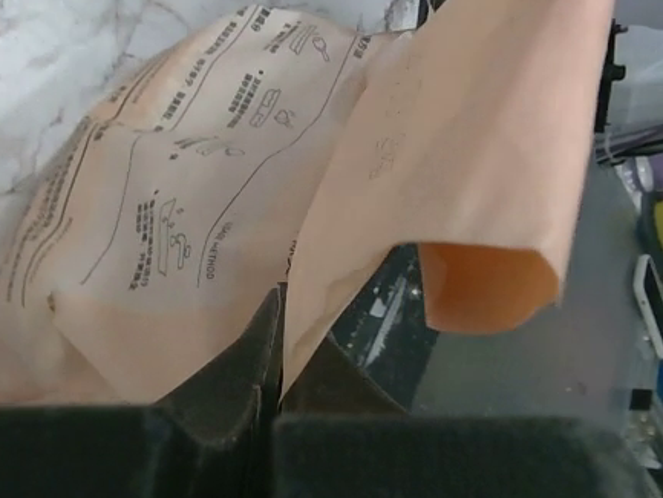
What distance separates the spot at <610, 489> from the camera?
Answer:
around 32 millimetres
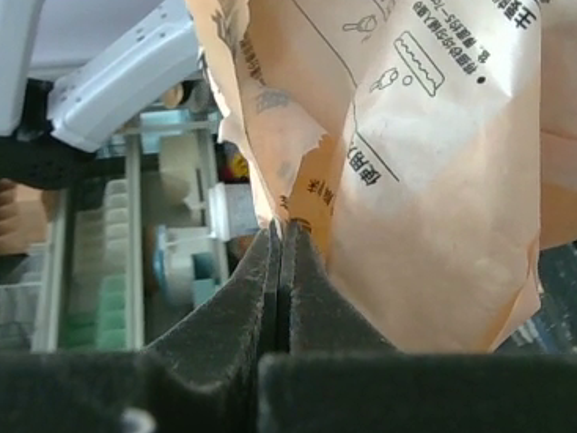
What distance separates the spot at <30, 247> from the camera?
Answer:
around 2499 millimetres
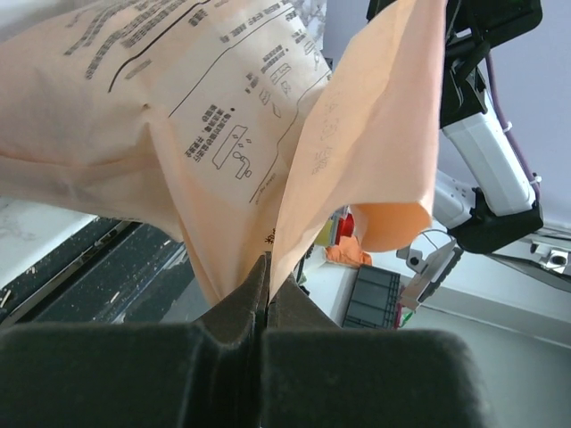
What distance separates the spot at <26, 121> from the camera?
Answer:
around 138 millimetres
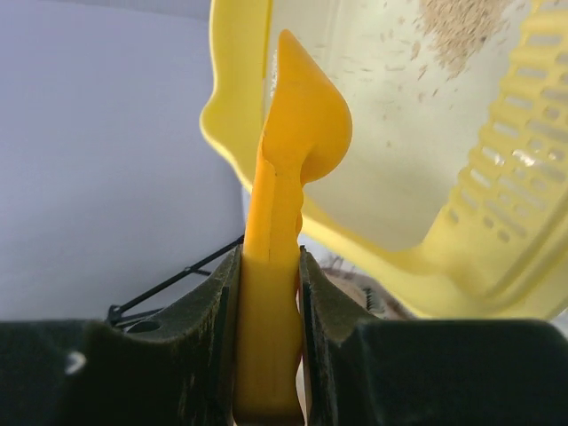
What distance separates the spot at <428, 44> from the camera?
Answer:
around 288 millimetres
